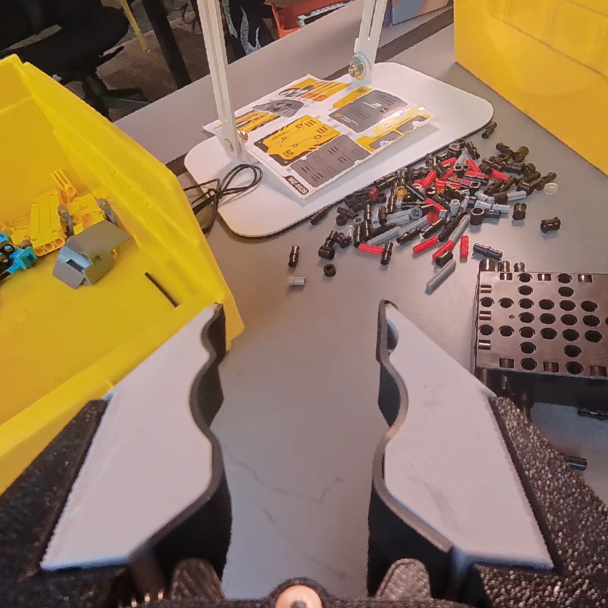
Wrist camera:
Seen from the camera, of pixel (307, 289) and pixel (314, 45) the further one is pixel (314, 45).
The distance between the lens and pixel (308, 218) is 301 mm.
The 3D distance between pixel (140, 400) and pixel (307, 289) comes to 170 mm.
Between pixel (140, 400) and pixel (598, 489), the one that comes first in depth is pixel (140, 400).
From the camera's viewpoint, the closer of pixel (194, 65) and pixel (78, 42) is pixel (78, 42).
